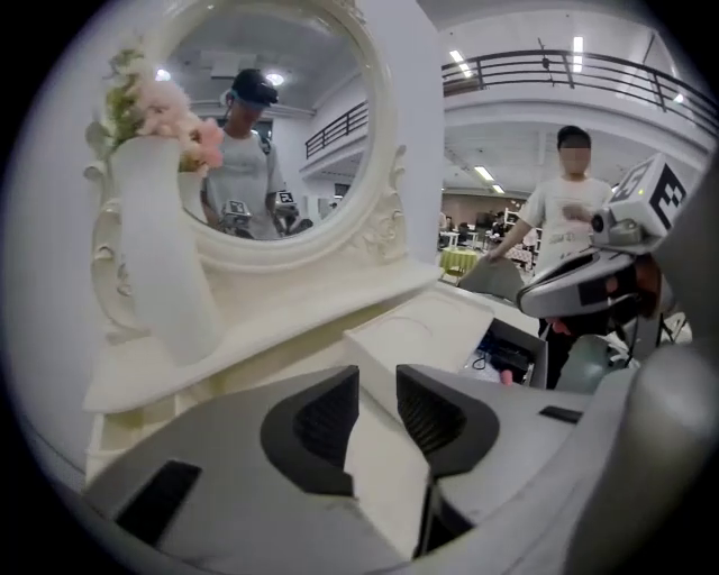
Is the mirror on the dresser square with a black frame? No, the mirror is rounded and has an ornate cream-white frame.
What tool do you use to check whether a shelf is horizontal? A spirit level
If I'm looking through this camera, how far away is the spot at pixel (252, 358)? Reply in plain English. The camera is 25.1 centimetres from the spot at pixel (252, 358).
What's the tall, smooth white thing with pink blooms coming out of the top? A flower vase
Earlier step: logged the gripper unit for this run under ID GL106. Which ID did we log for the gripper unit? The gripper unit was logged as GL106.
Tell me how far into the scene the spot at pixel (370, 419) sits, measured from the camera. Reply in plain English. I'd estimate 18.0 centimetres.
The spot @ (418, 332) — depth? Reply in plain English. I'd estimate 23.3 centimetres.
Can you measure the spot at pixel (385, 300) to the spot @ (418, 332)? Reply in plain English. They're about 10.3 centimetres apart.
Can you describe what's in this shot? A gripper with black fingertips reaches toward a cream dressing table with an ornate mirror and a vase of flowers, while a person in a white T-shirt and dark cap stands to the right in a large indoor space.
